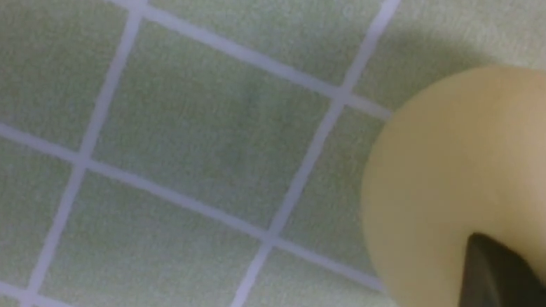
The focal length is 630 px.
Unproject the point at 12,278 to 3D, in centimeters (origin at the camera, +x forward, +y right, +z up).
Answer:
(16.8, -6.9, -3.3)

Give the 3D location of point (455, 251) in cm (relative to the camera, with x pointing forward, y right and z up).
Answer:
(11.7, 3.3, -1.8)

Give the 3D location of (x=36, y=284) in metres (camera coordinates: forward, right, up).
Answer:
(0.168, -0.063, -0.035)

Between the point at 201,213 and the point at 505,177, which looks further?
the point at 201,213

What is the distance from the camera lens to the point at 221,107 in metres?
0.15

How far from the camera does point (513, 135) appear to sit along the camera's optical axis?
11.3 centimetres

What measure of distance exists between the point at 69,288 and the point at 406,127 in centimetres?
9.8

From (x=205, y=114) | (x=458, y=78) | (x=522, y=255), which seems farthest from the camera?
(x=205, y=114)

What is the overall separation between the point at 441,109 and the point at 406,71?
0.02 meters

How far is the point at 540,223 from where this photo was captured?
0.11m

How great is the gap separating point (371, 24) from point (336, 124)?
0.97 inches

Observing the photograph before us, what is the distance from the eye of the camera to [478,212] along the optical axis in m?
0.11

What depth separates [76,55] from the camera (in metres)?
0.14

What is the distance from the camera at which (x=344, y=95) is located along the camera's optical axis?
0.15 metres

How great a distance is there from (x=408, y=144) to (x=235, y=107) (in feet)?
0.14

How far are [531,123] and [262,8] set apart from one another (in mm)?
61

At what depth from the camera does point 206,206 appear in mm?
159

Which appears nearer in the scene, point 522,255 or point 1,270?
point 522,255

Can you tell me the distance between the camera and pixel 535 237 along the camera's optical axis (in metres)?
0.11

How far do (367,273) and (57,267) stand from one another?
0.08m

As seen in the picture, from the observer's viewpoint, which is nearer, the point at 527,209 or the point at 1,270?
the point at 527,209

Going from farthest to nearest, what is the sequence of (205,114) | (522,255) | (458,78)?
(205,114)
(458,78)
(522,255)

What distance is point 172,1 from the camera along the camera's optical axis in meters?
0.14
